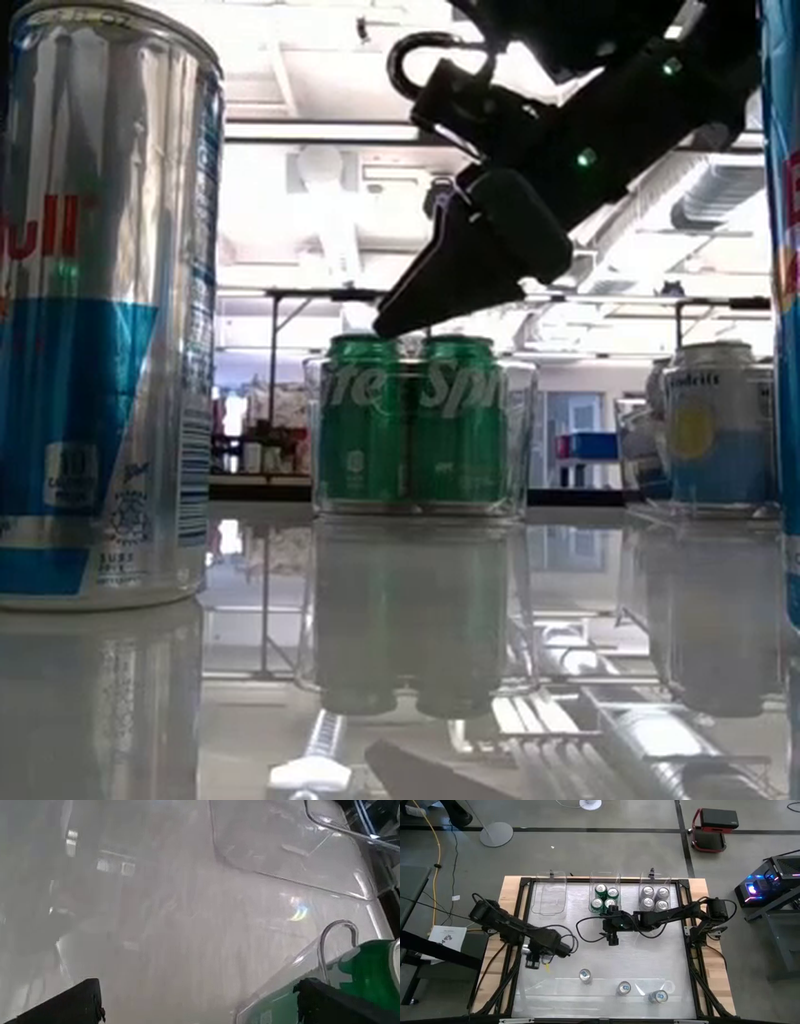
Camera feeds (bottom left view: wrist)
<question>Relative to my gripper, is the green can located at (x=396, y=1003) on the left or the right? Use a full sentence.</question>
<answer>The green can located at (x=396, y=1003) is positioned to the gripper's right.</answer>
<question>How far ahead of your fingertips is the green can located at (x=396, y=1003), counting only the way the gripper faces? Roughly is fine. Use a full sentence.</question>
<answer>The remaining forward travel before the fingers are even with the green can located at (x=396, y=1003) is 2 centimetres.</answer>
